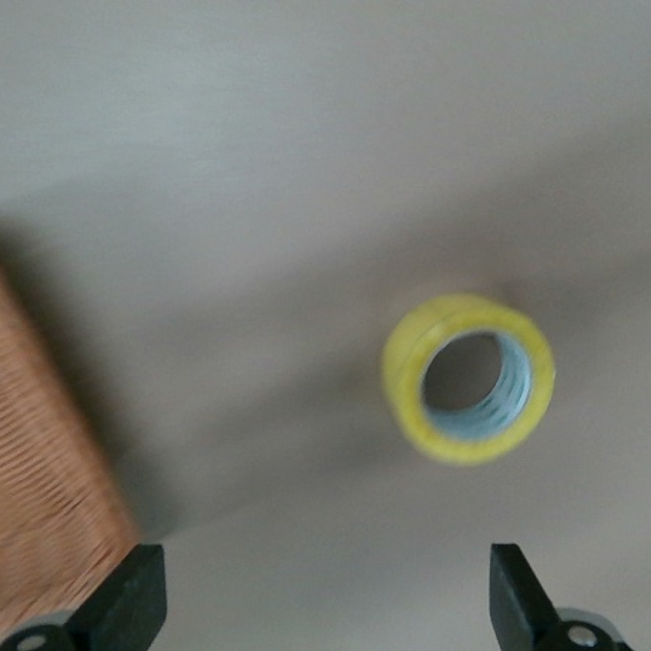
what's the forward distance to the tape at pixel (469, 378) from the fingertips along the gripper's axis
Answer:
24 centimeters ahead.
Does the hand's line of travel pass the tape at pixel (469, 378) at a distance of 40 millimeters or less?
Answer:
no
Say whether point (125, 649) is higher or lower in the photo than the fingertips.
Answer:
In the photo, point (125, 649) appears lower than the fingertips.
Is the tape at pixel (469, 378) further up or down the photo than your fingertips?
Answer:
The tape at pixel (469, 378) is further up in the photo.
